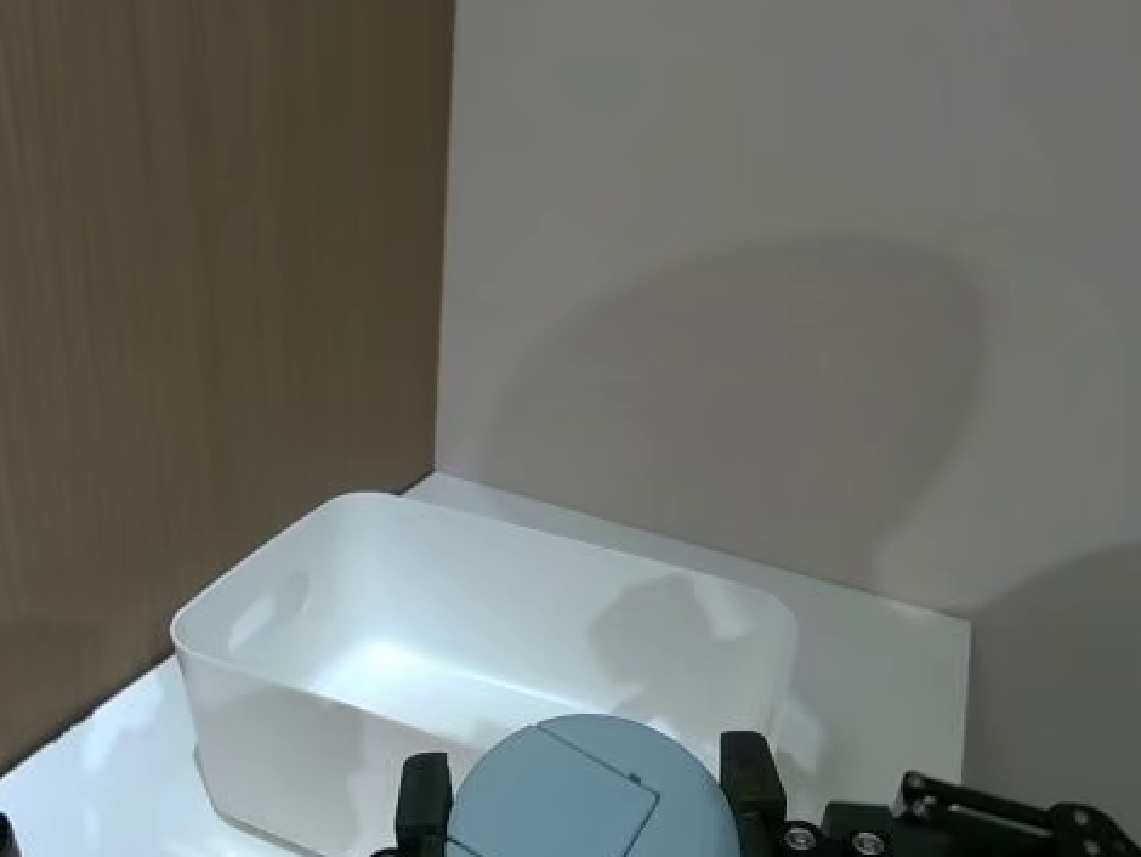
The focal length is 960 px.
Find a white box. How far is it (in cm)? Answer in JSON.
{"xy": [394, 627], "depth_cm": 64.8}
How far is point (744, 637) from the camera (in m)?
0.553
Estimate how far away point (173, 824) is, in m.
0.501
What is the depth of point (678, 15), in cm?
68.3
